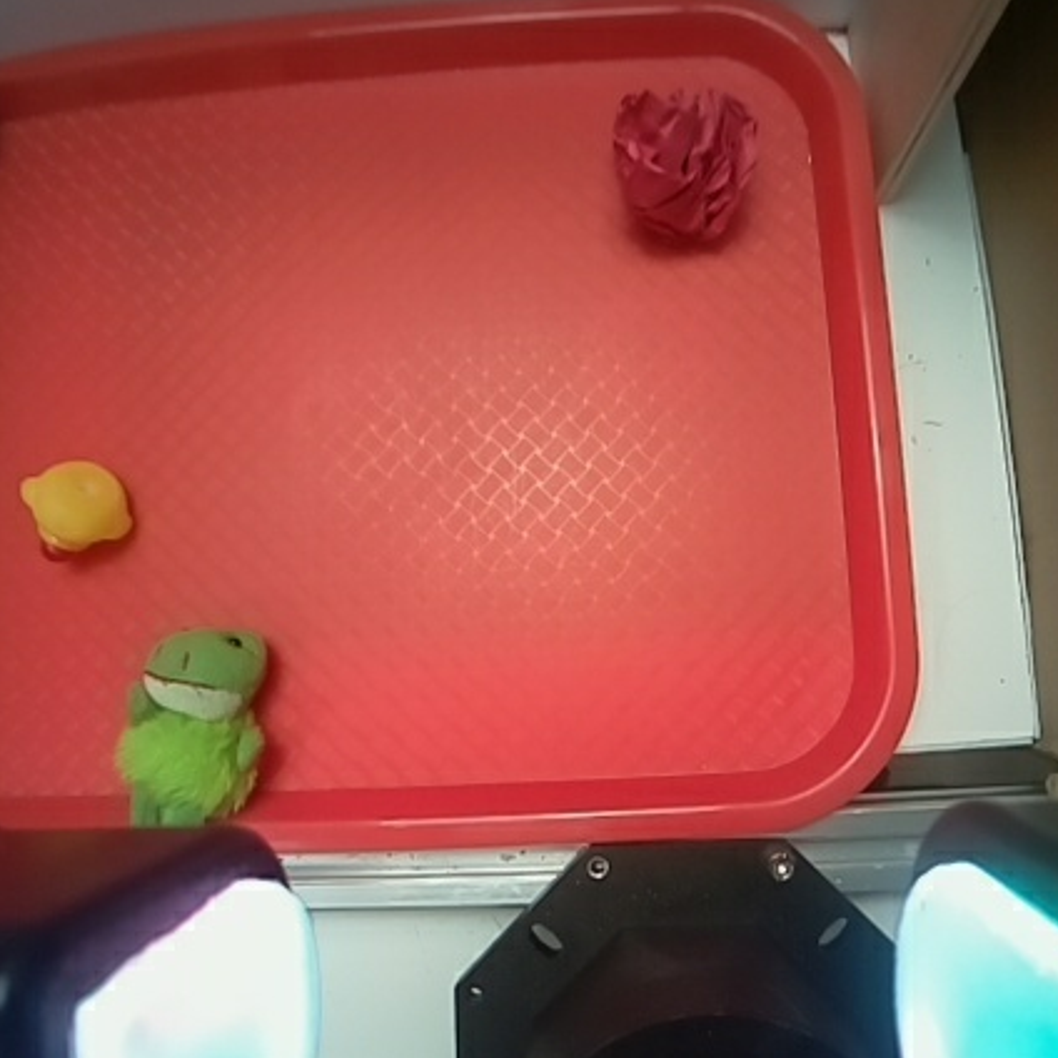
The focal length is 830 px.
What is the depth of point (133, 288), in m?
0.330
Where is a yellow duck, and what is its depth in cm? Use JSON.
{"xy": [78, 507], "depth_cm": 30.3}
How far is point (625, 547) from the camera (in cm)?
31.9
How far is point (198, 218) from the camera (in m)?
0.333
